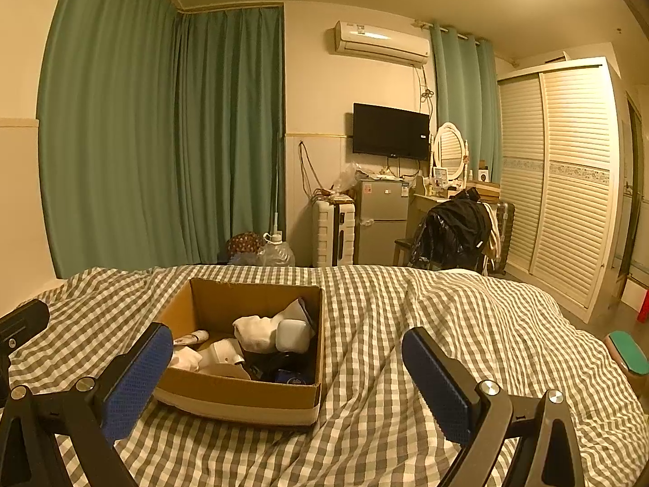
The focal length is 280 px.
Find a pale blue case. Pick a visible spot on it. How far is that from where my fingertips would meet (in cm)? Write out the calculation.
Where the fingertips would meet: pixel (292, 323), depth ≈ 12.9 cm
Pale blue case: pixel (292, 334), depth ≈ 37.2 cm
Ahead = object depth - fingertip depth = 37.2 - 12.9 = 24.3 cm
Right of the fingertips ≈ 0.3 cm
Down from the fingertips ≈ 8.6 cm
Distance = sqrt(ahead^2 + right^2 + down^2) = sqrt(24.3^2 + 0.3^2 + 8.6^2) = 25.8 cm
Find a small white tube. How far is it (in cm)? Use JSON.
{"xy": [194, 338], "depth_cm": 39.2}
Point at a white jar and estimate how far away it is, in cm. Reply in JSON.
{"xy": [224, 351], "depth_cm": 37.3}
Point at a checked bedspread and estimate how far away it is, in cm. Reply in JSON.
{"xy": [378, 348], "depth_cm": 39.6}
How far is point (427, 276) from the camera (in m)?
0.623
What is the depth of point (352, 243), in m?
2.001
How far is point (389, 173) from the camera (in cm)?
225.4
